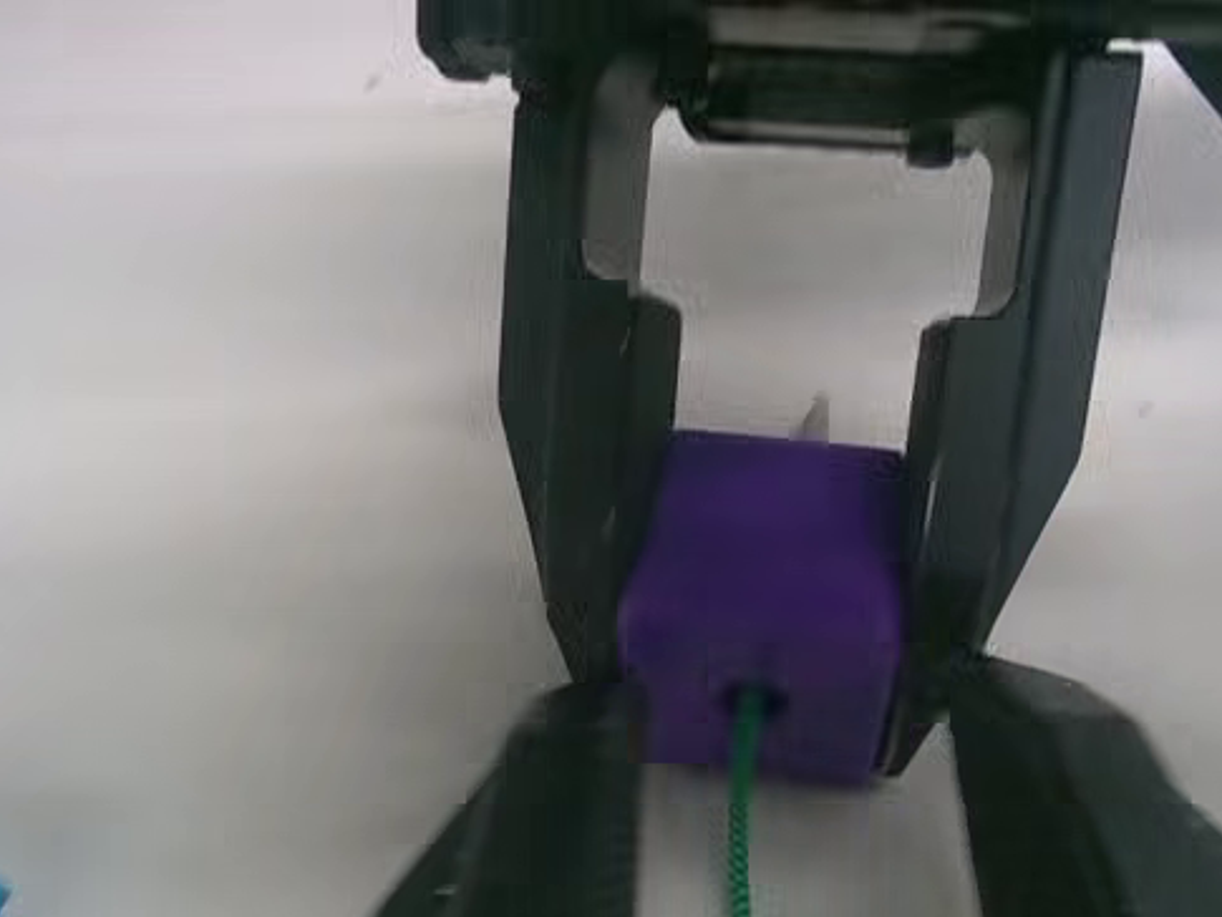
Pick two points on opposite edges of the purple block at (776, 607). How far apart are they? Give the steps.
Real size ≈ 2.7 cm
Opposite edges: (625, 592), (900, 620)
Apparent size = √((900 - 625)² + (620 - 592)²) = 276 px
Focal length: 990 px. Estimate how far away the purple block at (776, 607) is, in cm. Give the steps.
Depth = focal length × real size / apparent size = 990 × 2.7 / 276 = 9.7 cm
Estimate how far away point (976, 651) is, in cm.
9.8
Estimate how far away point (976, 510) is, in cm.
9.2
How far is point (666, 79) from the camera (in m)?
0.10
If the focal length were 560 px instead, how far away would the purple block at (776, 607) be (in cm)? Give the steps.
Depth = focal length × real size / apparent size = 560 × 2.7 / 276 = 5.5 cm
